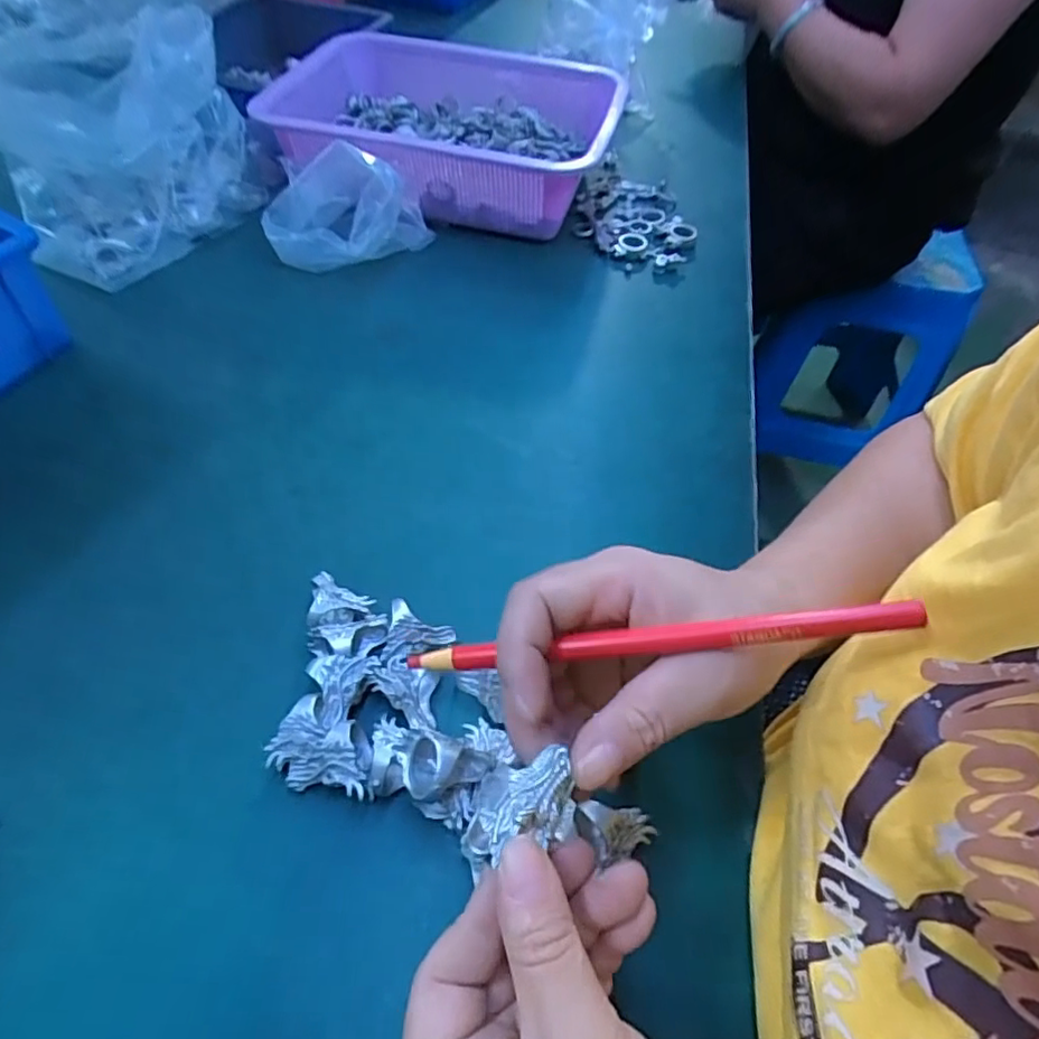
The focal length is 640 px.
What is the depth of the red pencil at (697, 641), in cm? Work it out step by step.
Opposite edges: (407, 664), (925, 615)
Actual size across the line of sight ~ 17.4 cm
Size in pixels = sqrt((925 - 407)**2 + (664 - 615)**2) = 520 px
Distance = focal length * actual size / size in pixels = 640 * 17.4 / 520 = 21.4 cm
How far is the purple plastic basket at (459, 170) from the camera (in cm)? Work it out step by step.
Opposite edges: (256, 97), (599, 161)
Actual size across the line of sight ~ 31.2 cm
Size in pixels = sqrt((599 - 256)**2 + (161 - 97)**2) = 349 px
Distance = focal length * actual size / size in pixels = 640 * 31.2 / 349 = 57.2 cm
